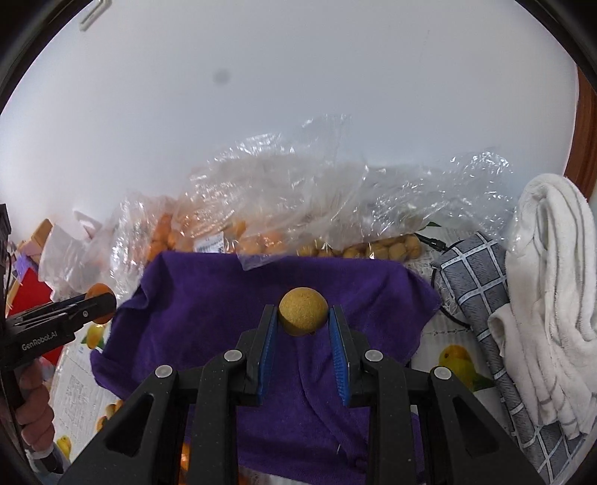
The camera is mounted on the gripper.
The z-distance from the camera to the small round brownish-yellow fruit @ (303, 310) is 11.4 centimeters.
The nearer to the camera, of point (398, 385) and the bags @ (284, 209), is point (398, 385).
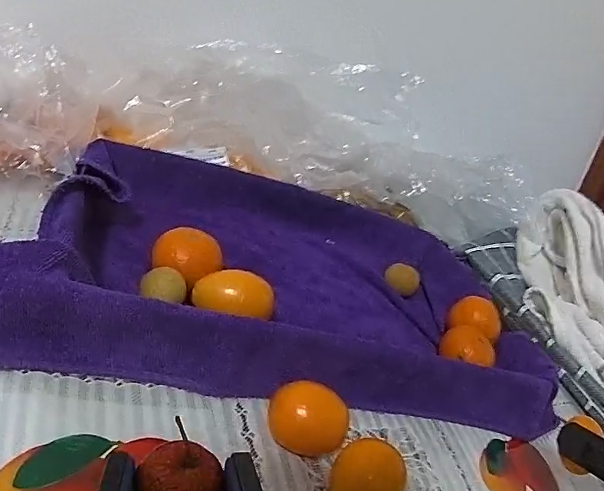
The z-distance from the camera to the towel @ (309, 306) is 29.9 centimeters.
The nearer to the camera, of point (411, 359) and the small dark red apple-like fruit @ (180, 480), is the small dark red apple-like fruit @ (180, 480).
